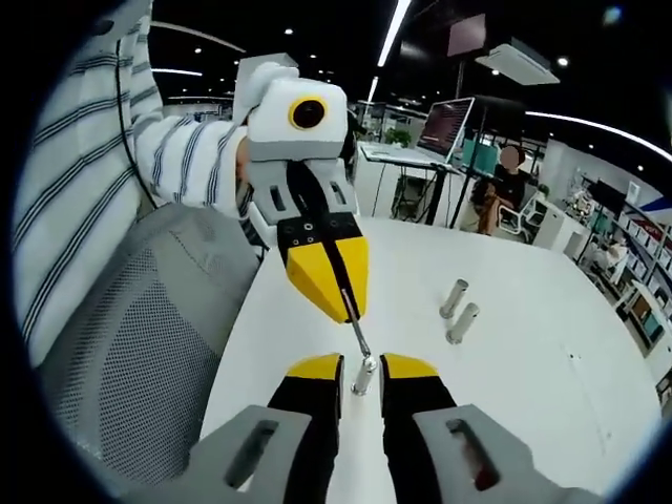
(1) How far would I have to move to get from pixel (314,86) to pixel (426,319) in a straight line? In m, please.
Solution: My estimate is 0.318 m.
(2) Give the 3D distance separating pixel (315,151) and pixel (169,207). In m, please.
Solution: ~0.224 m
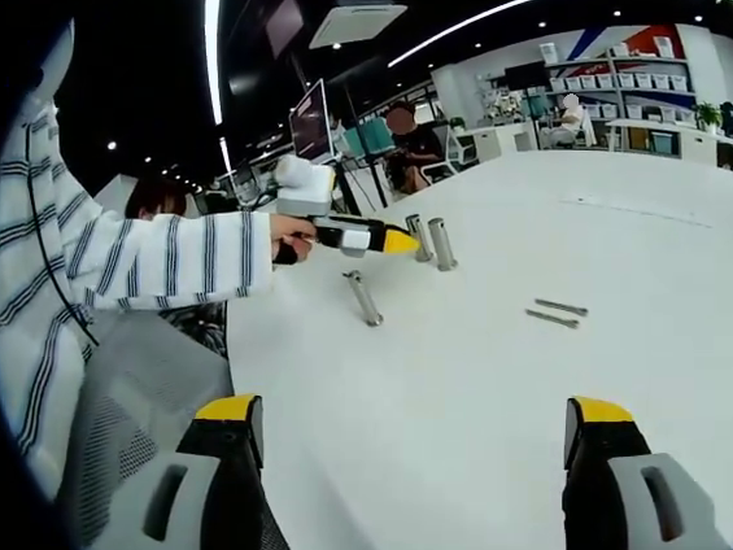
(3) How far would I have to move to get from pixel (295,445) to pixel (358,171) in a straight line? In m, please.
Solution: My estimate is 2.158 m.
(4) Give the 3D distance separating pixel (548,327) and pixel (478,332). In m, please.
Solution: ~0.063 m
